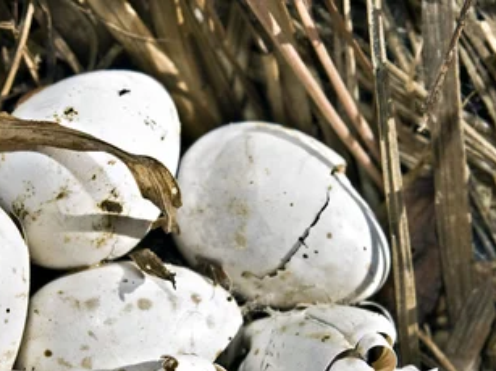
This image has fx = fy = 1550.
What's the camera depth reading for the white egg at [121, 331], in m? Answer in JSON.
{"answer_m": 0.317}

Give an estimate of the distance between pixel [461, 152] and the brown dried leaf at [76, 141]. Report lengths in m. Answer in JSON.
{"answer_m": 0.095}

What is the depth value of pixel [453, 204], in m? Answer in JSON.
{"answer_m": 0.360}

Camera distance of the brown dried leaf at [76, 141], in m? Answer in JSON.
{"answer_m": 0.319}

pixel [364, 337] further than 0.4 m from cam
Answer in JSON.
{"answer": false}

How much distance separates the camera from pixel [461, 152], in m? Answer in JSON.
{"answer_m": 0.358}

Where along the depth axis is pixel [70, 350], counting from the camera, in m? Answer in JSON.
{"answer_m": 0.316}

